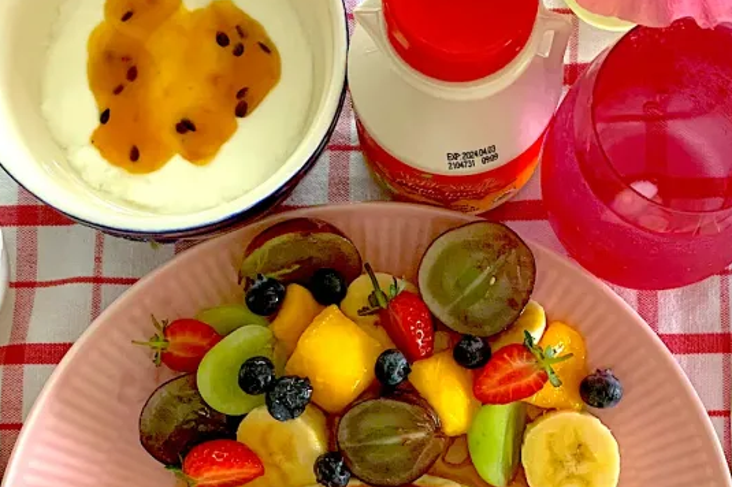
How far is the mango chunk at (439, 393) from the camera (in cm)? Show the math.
Edge pixels: (415, 361), (465, 434)
Physical size ≈ 2.8 cm
Size in the image = sqrt((465 - 415)^2 + (434 - 361)^2) = 88 px
Focal length ≈ 1470 px
Distance = focal length * physical size / size in the image = 1470 * 2.8 / 88 = 46.8 cm
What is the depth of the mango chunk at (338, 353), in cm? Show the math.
Edge pixels: (367, 331), (311, 399)
Physical size ≈ 2.7 cm
Size in the image = sqrt((367 - 311)^2 + (399 - 331)^2) = 88 px
Distance = focal length * physical size / size in the image = 1470 * 2.7 / 88 = 45.1 cm
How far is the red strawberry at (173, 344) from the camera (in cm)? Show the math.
Edge pixels: (153, 317), (207, 353)
Physical size ≈ 2.0 cm
Size in the image = sqrt((207 - 153)^2 + (353 - 317)^2) = 65 px
Distance = focal length * physical size / size in the image = 1470 * 2.0 / 65 = 45.2 cm
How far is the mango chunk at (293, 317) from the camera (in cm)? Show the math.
Edge pixels: (314, 297), (278, 349)
Physical size ≈ 2.0 cm
Size in the image = sqrt((314 - 278)^2 + (349 - 297)^2) = 63 px
Distance = focal length * physical size / size in the image = 1470 * 2.0 / 63 = 46.7 cm
